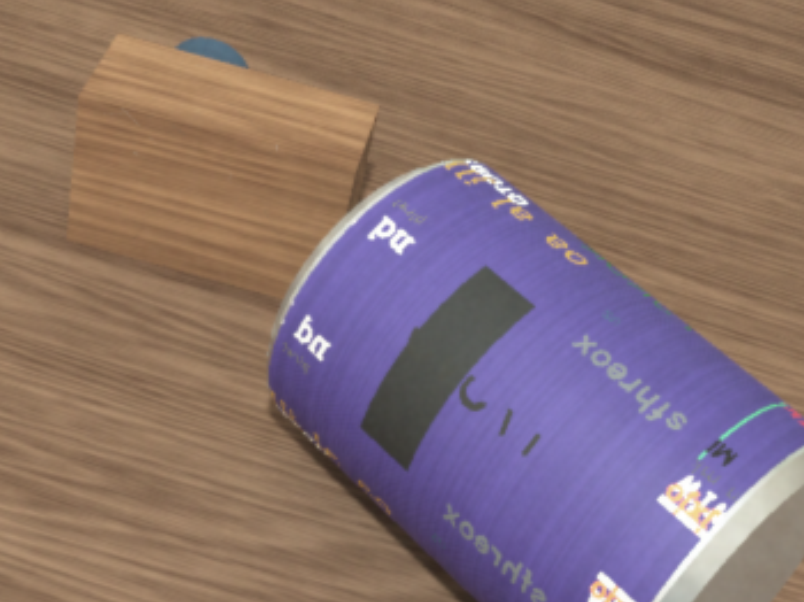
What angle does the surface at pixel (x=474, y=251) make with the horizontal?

12°

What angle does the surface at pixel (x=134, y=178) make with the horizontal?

90°

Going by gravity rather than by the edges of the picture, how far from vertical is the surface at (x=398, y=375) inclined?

30°

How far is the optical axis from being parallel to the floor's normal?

47°

